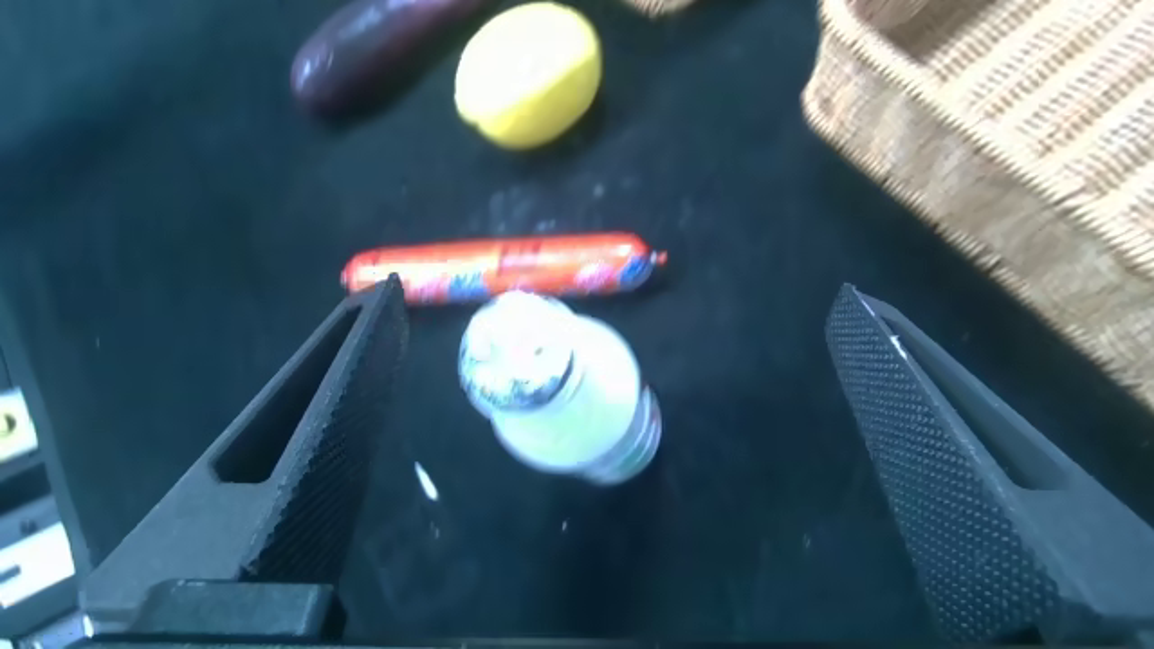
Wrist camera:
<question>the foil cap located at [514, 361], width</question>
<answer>2.9 cm</answer>
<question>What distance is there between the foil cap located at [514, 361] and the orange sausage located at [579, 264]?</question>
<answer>14.5 cm</answer>
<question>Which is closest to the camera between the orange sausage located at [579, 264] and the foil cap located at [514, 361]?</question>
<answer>The foil cap</answer>
